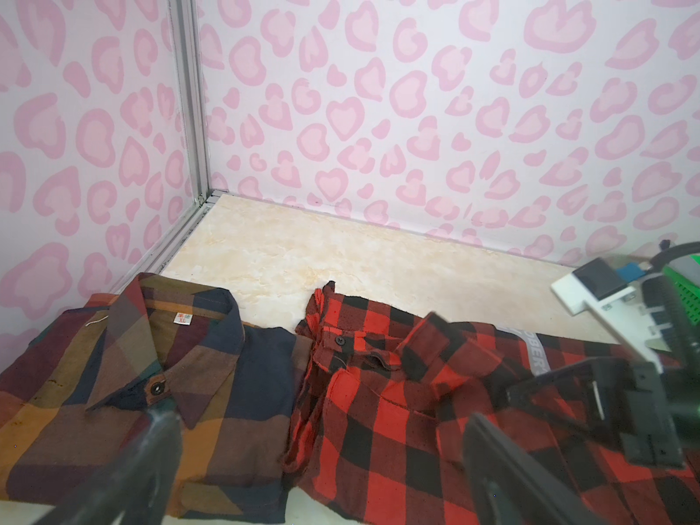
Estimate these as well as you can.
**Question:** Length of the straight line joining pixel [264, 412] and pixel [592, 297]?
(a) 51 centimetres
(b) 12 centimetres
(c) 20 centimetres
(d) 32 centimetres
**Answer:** d

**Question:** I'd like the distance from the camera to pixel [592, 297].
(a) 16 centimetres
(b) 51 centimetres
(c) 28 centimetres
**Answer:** c

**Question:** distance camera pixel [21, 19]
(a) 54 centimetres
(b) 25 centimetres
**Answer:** b

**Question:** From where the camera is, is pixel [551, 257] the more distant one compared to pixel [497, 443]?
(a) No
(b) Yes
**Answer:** b

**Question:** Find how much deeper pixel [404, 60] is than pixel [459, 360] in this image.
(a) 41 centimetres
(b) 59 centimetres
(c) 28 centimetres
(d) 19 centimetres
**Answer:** d

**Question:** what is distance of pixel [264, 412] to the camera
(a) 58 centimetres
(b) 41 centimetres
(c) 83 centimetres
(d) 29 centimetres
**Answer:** d

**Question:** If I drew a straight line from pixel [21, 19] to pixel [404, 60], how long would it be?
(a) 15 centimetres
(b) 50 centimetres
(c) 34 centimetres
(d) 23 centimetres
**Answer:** b

